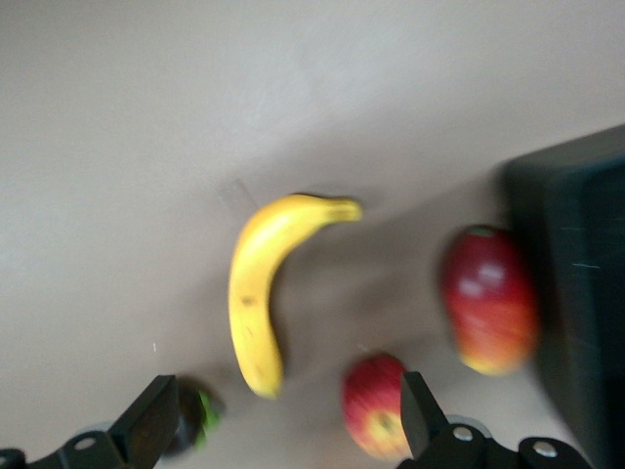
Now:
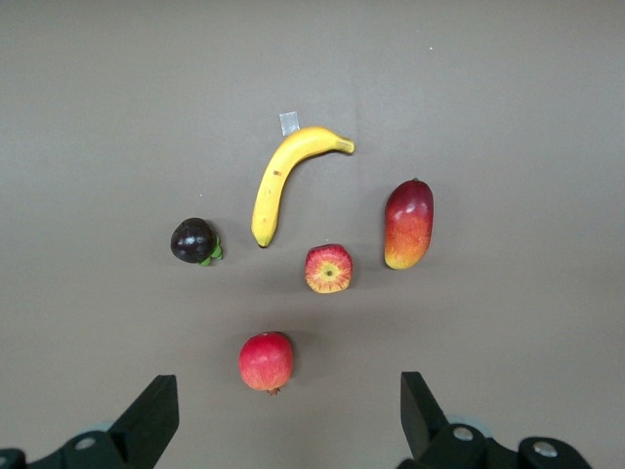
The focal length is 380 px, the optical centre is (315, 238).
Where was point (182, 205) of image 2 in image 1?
[136, 367]
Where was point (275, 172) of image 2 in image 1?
[246, 299]
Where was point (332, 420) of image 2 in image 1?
out of view
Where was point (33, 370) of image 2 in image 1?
out of view
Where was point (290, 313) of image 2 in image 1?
[345, 448]
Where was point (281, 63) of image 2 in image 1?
[183, 108]
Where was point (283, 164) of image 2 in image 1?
[253, 281]
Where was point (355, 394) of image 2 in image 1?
out of view
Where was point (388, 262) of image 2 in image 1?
[470, 364]
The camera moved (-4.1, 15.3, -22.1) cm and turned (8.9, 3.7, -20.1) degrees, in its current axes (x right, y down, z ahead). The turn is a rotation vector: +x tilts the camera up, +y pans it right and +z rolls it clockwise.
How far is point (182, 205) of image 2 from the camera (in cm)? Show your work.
Match in image 1: (136, 367)
Lens distortion: small
Corrected for the turn = (136, 367) rotated by (-8.9, -3.7, 20.1) degrees = (46, 359)
Parallax in y = 359 - 205 = 154 px
Pixels from centre = 359 - 238 = 121 px
Depth = (focal length · move down - pixels from centre · move ahead) / parallax = (380 · 15.3 - 121 · (-22.1)) / 154 = (5814 - (-2674.1)) / 154 = 8488.1 / 154 = 55.1 cm
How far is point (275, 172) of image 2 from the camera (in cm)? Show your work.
Match in image 1: (246, 299)
Lens distortion: small
Corrected for the turn = (246, 299) rotated by (-8.9, -3.7, 20.1) degrees = (190, 328)
Parallax in y = 328 - 172 = 156 px
Pixels from centre = 328 - 238 = 90 px
Depth = (focal length · move down - pixels from centre · move ahead) / parallax = (380 · 15.3 - 90 · (-22.1)) / 156 = (5814 - (-1989)) / 156 = 7803 / 156 = 50.0 cm
